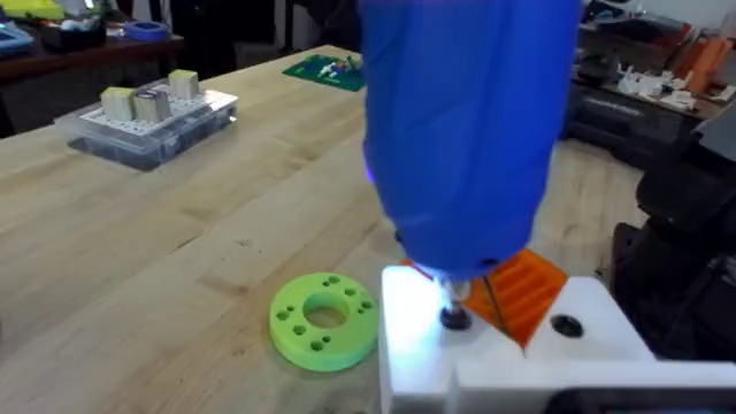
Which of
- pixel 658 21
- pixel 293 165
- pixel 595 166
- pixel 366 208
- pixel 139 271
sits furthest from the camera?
pixel 658 21

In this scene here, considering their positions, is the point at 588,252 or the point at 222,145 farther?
the point at 222,145

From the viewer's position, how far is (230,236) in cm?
41.9

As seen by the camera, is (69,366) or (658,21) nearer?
(69,366)

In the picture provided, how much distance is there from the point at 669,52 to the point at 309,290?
1.53 m

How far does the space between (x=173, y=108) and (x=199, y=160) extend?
83 mm

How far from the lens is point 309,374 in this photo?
0.30 meters

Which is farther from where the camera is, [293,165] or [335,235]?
[293,165]

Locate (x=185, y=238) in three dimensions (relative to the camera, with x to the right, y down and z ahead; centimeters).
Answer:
(-17.4, 2.7, 40.7)

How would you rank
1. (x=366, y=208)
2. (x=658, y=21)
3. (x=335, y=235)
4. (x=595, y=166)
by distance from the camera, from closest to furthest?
(x=335, y=235), (x=366, y=208), (x=595, y=166), (x=658, y=21)

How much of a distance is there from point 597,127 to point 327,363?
2.125 feet

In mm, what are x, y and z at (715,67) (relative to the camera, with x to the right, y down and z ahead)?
(1012, -415, 1207)

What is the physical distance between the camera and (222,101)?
1.940ft

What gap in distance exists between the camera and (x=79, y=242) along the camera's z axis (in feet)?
1.26

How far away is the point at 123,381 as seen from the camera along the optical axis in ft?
0.93

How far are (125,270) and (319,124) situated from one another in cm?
37.6

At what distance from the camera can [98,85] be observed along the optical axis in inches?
98.66

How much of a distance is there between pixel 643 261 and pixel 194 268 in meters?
0.41

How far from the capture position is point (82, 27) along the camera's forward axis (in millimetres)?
1070

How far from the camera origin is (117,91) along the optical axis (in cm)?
50.7

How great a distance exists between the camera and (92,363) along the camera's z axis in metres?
0.29

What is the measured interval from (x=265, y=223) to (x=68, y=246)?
17.6cm

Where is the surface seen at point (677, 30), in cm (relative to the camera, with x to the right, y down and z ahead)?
(106.8, -61.6, 142.7)
